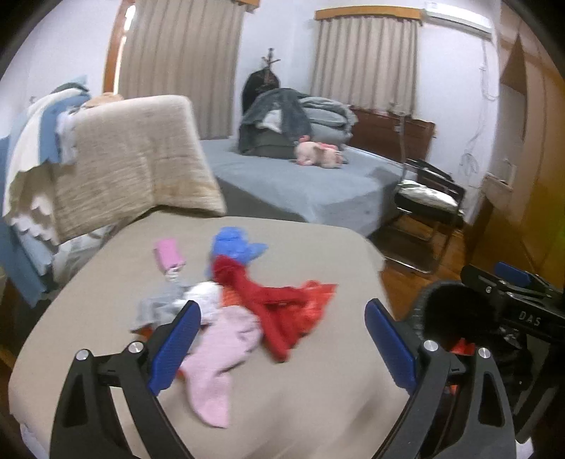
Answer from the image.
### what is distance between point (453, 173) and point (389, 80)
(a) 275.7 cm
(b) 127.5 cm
(b) 127.5 cm

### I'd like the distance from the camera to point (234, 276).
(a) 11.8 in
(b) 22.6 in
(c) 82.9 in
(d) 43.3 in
(a) 11.8 in

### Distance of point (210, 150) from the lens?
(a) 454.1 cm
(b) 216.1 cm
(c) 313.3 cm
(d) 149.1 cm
(d) 149.1 cm

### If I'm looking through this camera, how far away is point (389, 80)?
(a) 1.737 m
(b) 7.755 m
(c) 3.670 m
(a) 1.737 m

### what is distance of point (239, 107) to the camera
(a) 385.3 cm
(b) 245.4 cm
(b) 245.4 cm

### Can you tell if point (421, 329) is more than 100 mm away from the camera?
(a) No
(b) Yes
(b) Yes

